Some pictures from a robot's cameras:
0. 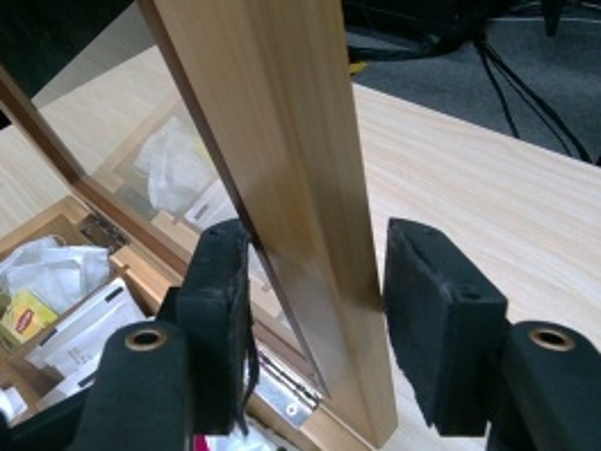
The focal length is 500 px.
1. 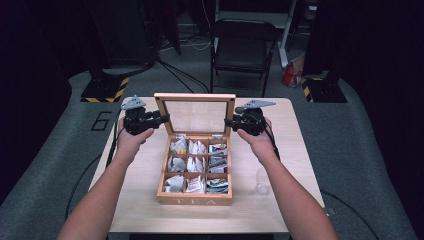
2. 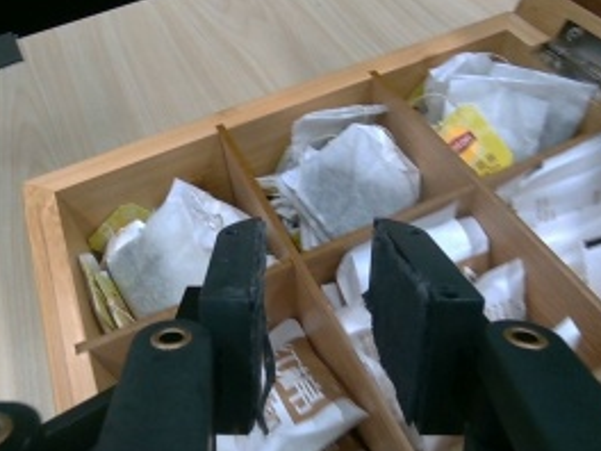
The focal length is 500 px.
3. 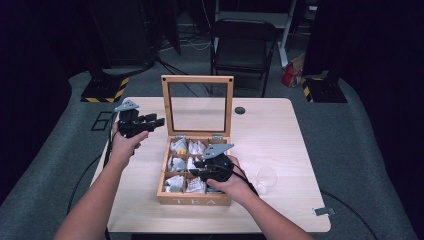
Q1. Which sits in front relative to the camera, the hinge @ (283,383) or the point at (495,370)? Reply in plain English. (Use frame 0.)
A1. Looking at the hinge @ (283,383) and the point at (495,370), the camera sits closer to the point at (495,370).

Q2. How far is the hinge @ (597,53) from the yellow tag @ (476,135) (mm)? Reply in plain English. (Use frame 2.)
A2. The segment joining the hinge @ (597,53) and the yellow tag @ (476,135) has a length of 61 mm.

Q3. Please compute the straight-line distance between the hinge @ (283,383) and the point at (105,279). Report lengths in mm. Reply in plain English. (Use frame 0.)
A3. As the crow flies, the hinge @ (283,383) to the point at (105,279) is 120 mm.

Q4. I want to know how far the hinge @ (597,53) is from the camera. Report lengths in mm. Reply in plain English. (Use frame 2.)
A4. The depth of the hinge @ (597,53) is 207 mm.

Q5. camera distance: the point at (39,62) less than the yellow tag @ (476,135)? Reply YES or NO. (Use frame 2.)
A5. NO

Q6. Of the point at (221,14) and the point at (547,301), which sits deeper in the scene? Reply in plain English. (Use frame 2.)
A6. When the point at (221,14) and the point at (547,301) are compared by camera distance, the farther is the point at (221,14).

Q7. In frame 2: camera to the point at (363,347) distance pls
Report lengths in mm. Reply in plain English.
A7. The photo places the point at (363,347) at a depth of 152 mm.

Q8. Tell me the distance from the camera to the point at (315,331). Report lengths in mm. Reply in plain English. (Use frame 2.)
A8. The camera sees the point at (315,331) at a depth of 163 mm.

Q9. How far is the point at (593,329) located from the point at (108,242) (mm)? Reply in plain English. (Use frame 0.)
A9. distance from the point at (593,329) to the point at (108,242) is roughly 275 mm

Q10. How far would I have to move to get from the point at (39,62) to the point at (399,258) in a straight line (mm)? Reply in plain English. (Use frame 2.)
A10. Straight-line distance, the point at (39,62) to the point at (399,258): 368 mm.

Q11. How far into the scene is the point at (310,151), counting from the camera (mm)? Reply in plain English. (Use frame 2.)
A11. The camera sees the point at (310,151) at a depth of 184 mm.

